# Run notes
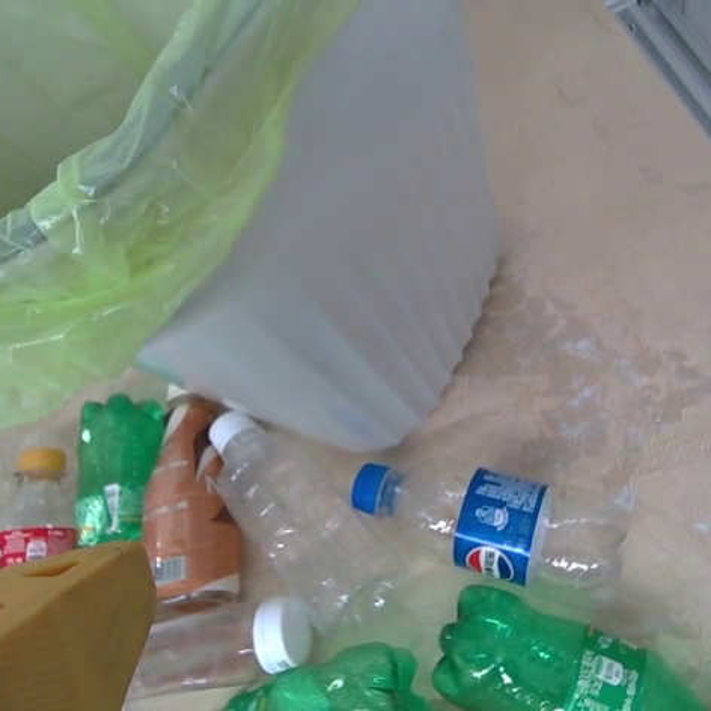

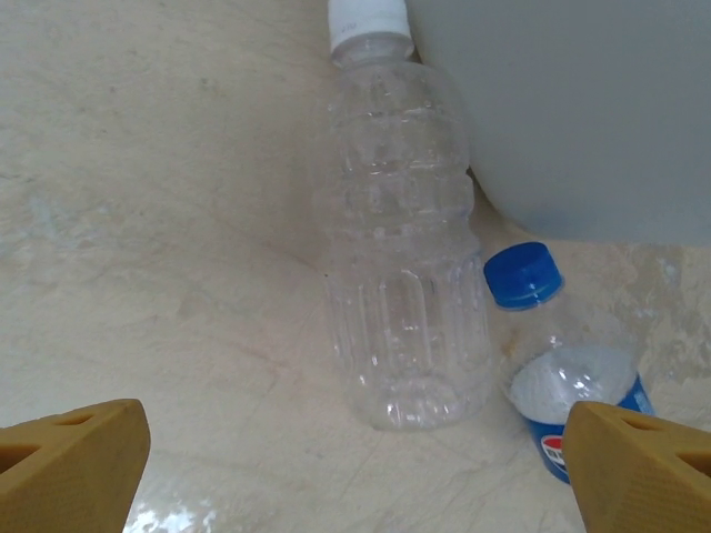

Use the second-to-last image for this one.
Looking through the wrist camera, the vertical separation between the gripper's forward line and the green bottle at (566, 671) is nineteen centimetres down.
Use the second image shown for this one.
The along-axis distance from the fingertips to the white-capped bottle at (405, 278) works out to six centimetres.
